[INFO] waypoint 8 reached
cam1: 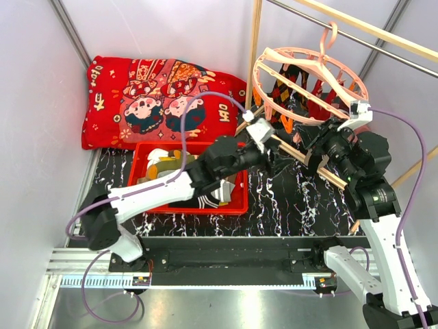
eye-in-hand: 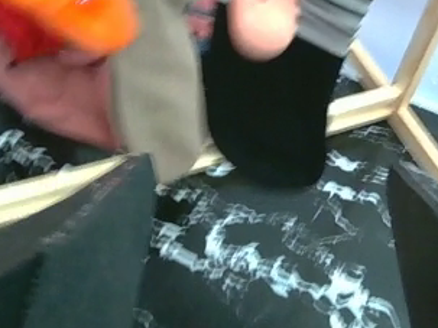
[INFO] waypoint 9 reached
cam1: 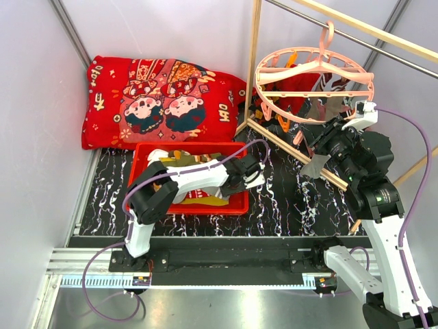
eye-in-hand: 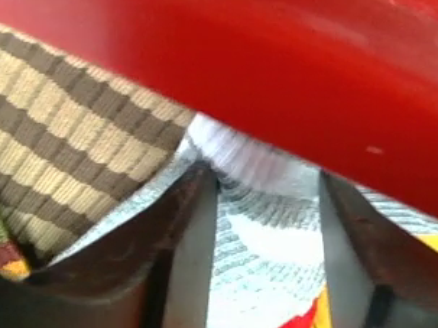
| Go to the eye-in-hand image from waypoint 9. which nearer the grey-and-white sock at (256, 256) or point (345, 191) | Point (345, 191) |
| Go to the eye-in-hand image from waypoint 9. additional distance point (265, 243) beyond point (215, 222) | 0.040 m |
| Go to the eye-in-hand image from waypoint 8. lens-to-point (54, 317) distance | 0.088 m |
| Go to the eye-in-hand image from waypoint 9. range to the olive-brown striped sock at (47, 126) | 0.151 m |
